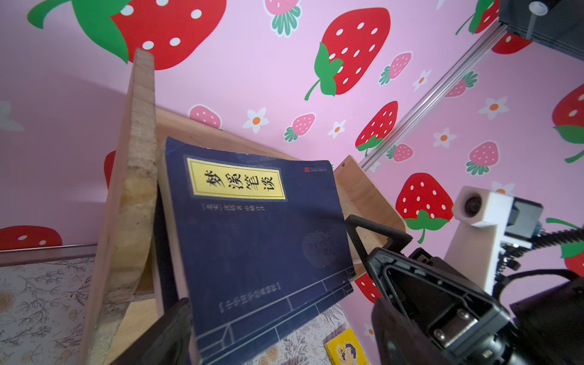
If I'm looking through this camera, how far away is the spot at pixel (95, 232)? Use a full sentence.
The range from the camera to the spot at pixel (95, 232) is 47.8 centimeters.

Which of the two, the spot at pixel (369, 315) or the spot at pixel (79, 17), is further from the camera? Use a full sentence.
Of the spot at pixel (369, 315) and the spot at pixel (79, 17), the camera is farther from the spot at pixel (369, 315).

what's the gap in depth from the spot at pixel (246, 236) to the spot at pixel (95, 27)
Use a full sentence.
Relative to the spot at pixel (246, 236), the spot at pixel (95, 27) is further back by 10.0 centimeters.

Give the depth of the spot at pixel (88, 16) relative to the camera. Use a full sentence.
The z-distance from the camera to the spot at pixel (88, 16) is 24.9 centimeters.

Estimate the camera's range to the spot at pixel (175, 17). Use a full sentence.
The z-distance from the camera to the spot at pixel (175, 17) is 28.5 centimeters.

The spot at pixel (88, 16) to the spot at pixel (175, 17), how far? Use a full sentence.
distance from the spot at pixel (88, 16) to the spot at pixel (175, 17) is roughly 9.8 centimeters

